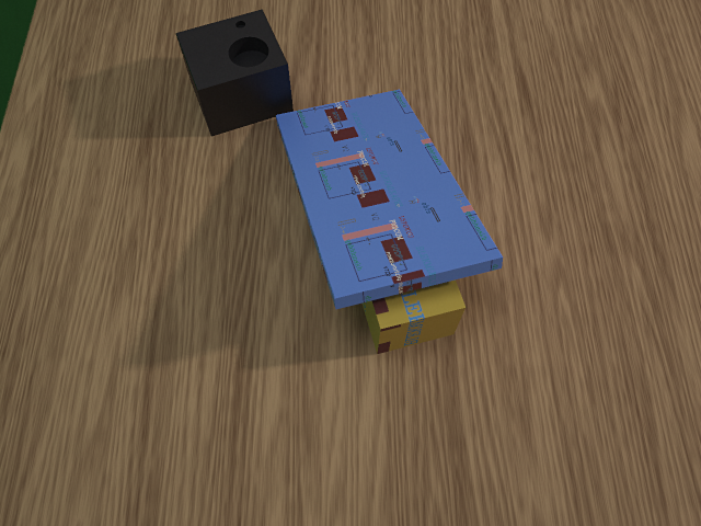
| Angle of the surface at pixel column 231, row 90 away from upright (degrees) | 0 |
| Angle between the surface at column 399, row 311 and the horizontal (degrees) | 0 |
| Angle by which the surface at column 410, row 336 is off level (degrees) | 90 |
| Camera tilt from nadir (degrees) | 26 |
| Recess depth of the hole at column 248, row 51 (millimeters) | 12 |
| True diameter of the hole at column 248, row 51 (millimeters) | 27 |
